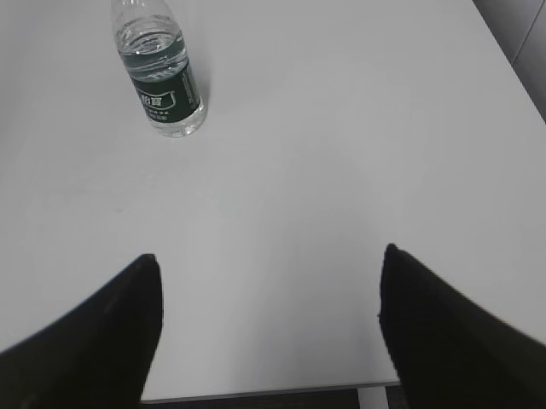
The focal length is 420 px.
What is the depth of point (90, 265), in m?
0.36
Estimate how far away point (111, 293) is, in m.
0.09
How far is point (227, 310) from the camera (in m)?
0.33
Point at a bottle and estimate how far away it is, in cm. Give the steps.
Position in the image: (148, 38)
Edge pixels: (129, 73), (187, 56)
Size in the image = √((187 − 129)² + (73 − 56)²) = 60 px
True size ≈ 5.4 cm
Depth = focal length × true size ÷ size in the image = 420 × 5.4 ÷ 60 = 37.8 cm
